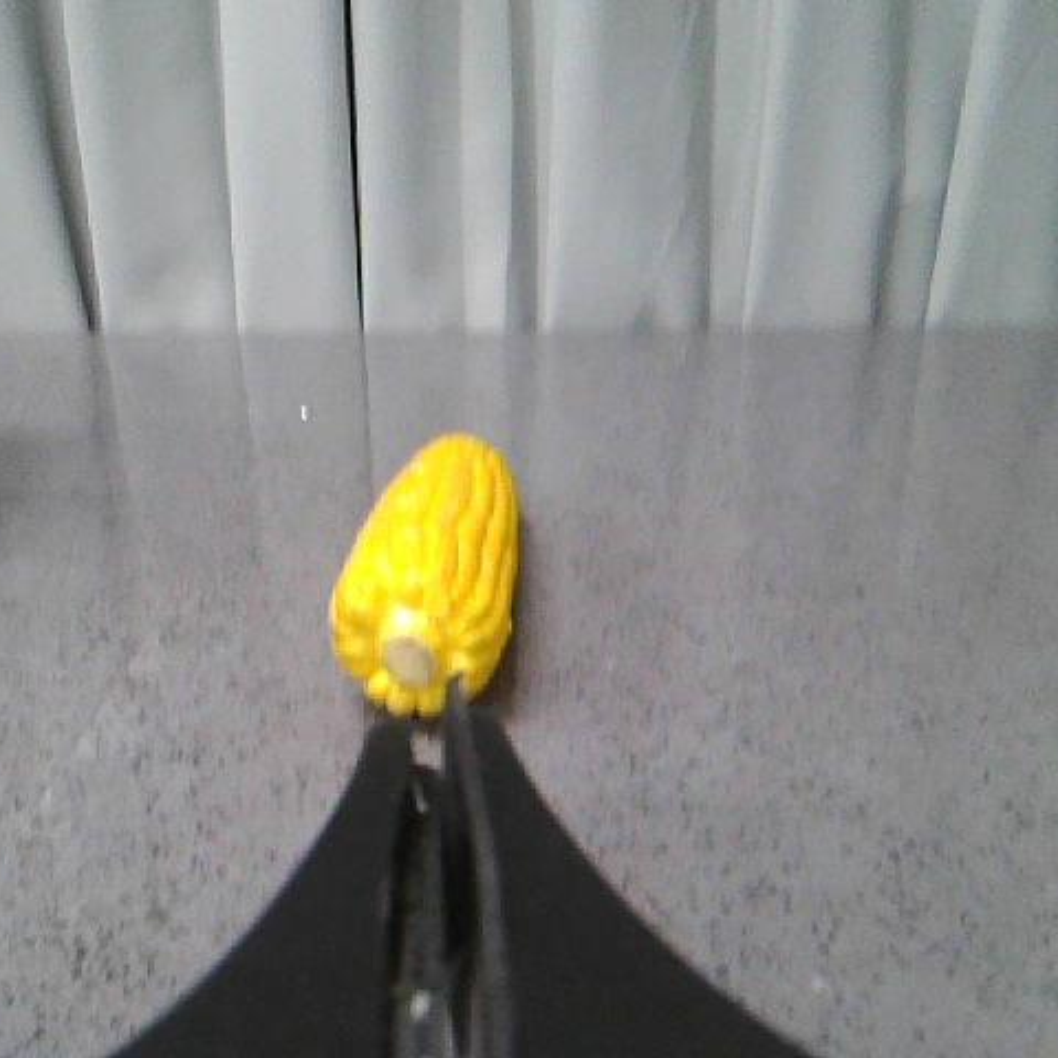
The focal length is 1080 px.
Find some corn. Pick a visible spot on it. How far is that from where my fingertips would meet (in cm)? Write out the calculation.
Where the fingertips would meet: at (444, 801), depth ≈ 11.7 cm
Corn: at (419, 605), depth ≈ 28.7 cm
Ahead = object depth - fingertip depth = 28.7 - 11.7 = 17.0 cm
Right of the fingertips ≈ -0.2 cm
Down from the fingertips ≈ -0.5 cm
Distance = sqrt(ahead^2 + right^2 + down^2) = sqrt(17.0^2 + (-0.2)^2 + (-0.5)^2) = 17.0 cm
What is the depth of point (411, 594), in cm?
28.8
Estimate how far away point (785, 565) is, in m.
0.395
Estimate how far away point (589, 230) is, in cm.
73.8
